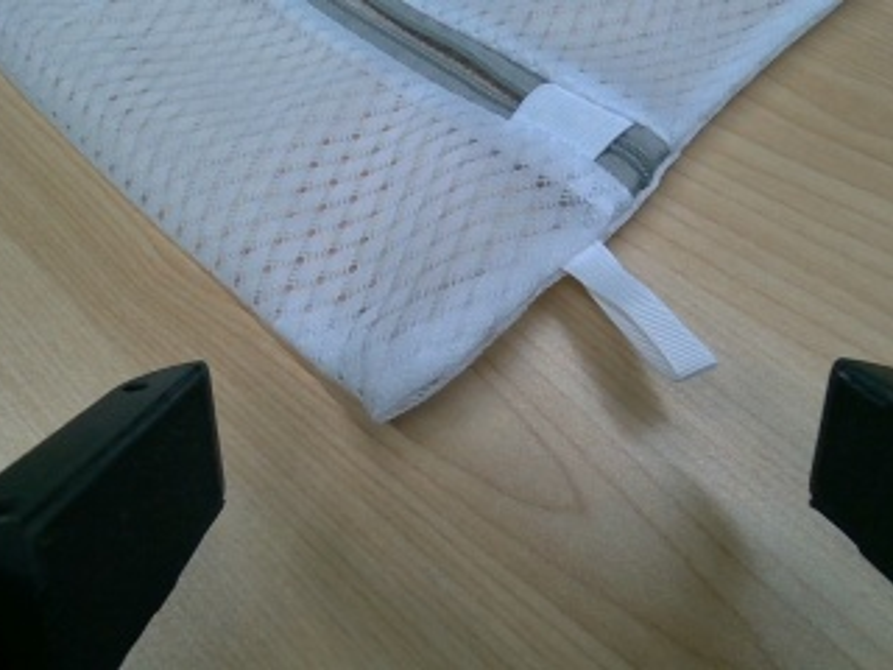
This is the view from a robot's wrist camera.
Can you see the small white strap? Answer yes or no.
yes
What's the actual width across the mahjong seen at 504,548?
I can't spot any mahjong.
